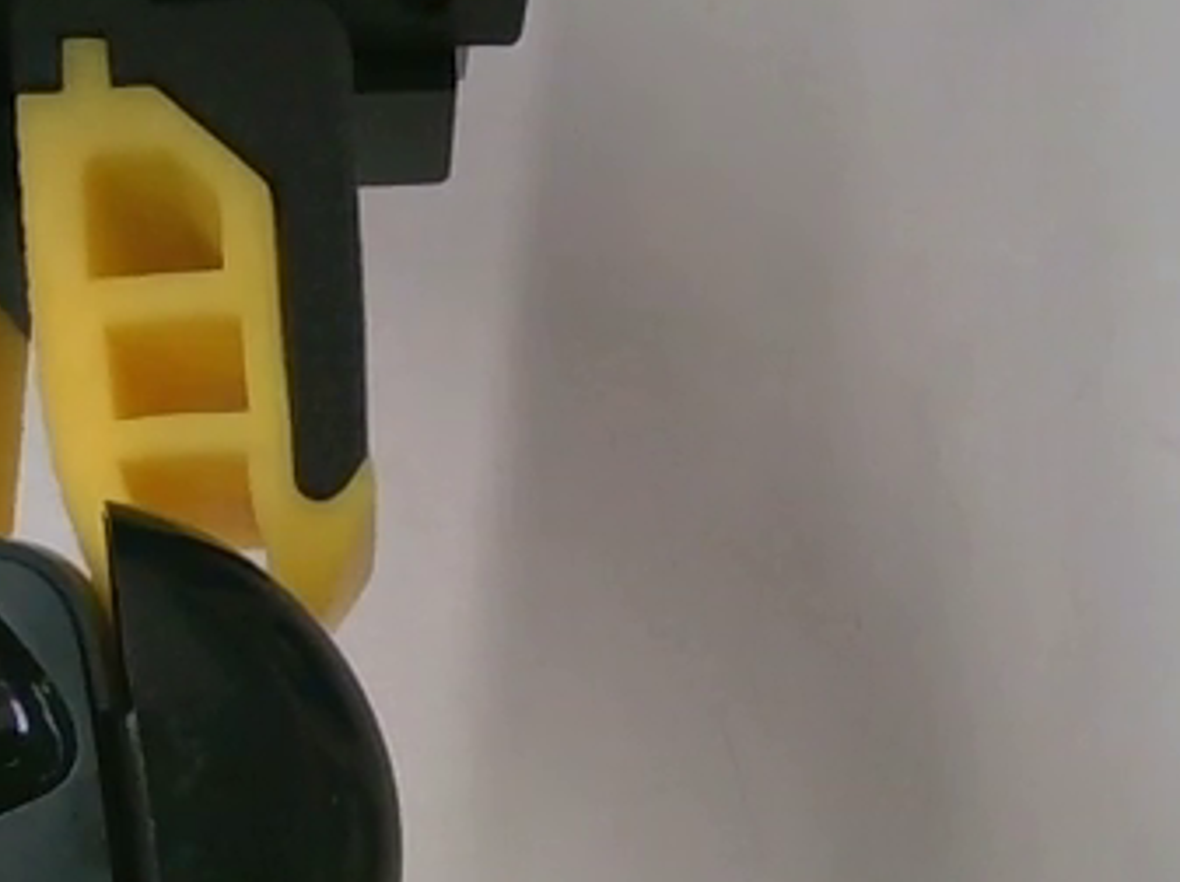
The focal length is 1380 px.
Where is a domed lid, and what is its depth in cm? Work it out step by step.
Position in the image: (274, 813)
Edge pixels: (155, 857), (399, 831)
Size in pixels = √((399 - 155)² + (857 - 831)²) = 245 px
Actual size ≈ 1.6 cm
Depth = focal length · actual size / size in pixels = 1380 · 1.6 / 245 = 9.0 cm
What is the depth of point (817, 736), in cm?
32.2
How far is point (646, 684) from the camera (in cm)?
32.3
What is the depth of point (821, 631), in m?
0.332
